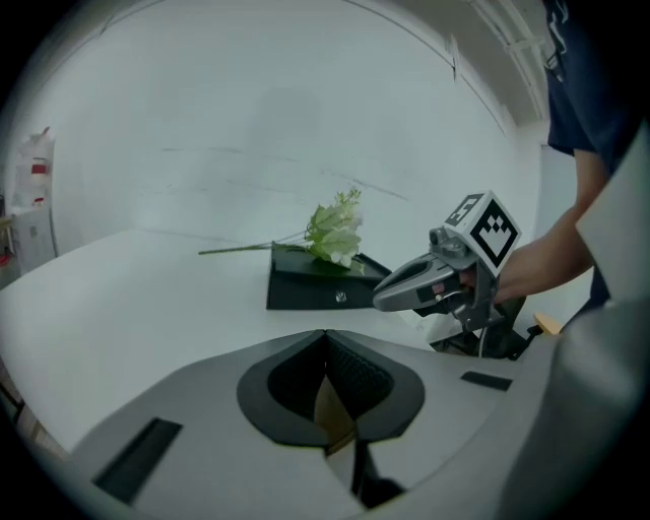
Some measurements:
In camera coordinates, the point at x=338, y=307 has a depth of 0.28 m.
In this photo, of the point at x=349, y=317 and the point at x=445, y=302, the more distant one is the point at x=349, y=317.
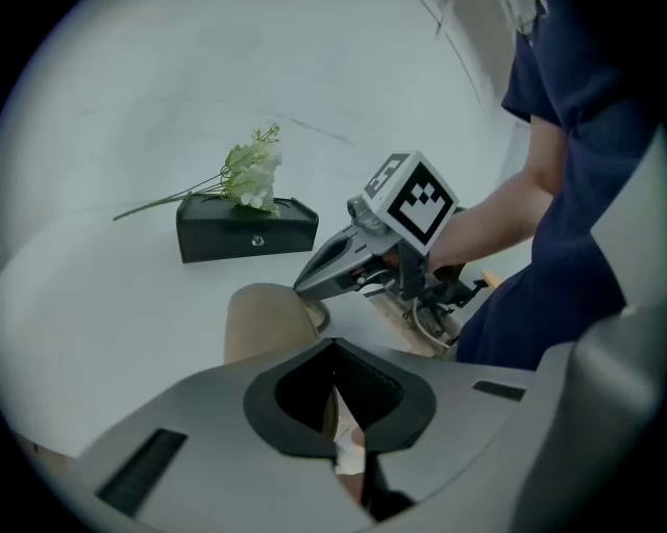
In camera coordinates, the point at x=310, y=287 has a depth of 0.17 m.
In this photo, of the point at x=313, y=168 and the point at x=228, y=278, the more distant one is the point at x=313, y=168.
